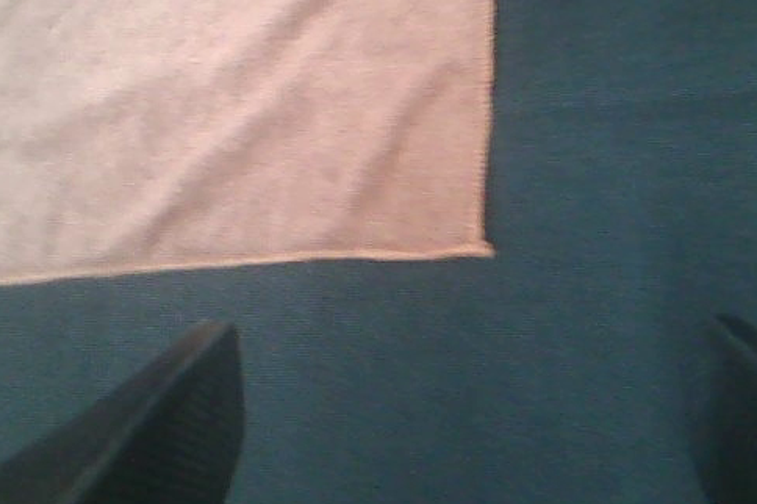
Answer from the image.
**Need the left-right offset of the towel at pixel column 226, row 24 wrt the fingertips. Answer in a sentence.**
Taken left-right from the claw, the towel is located 0.118 m to the left.

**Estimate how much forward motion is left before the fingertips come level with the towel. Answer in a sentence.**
The remaining forward travel before the fingers are even with the towel is 0.318 m.

